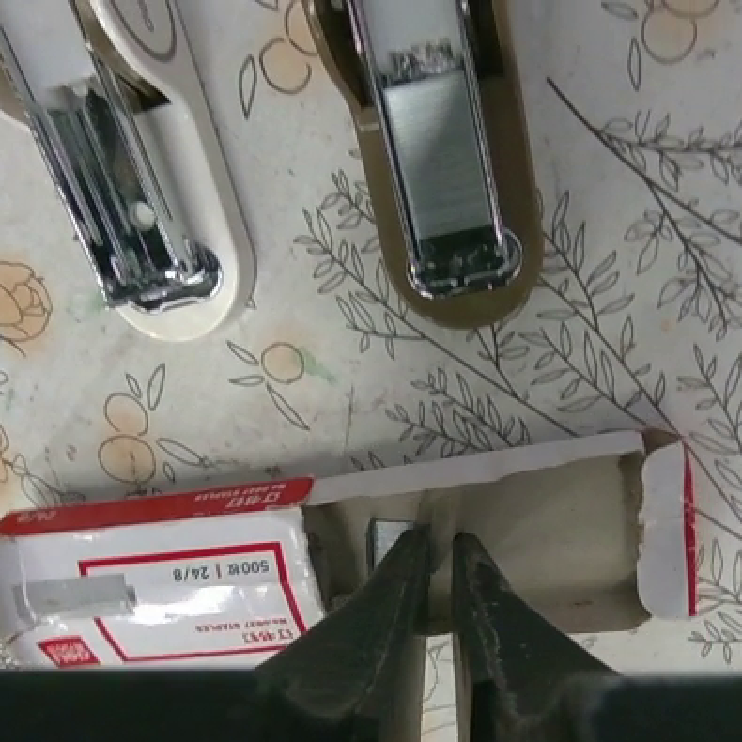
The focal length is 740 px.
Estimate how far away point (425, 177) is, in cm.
11.0
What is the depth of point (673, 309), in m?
0.130
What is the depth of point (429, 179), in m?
0.110
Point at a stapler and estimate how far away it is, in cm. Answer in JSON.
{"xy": [425, 74], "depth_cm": 10.5}
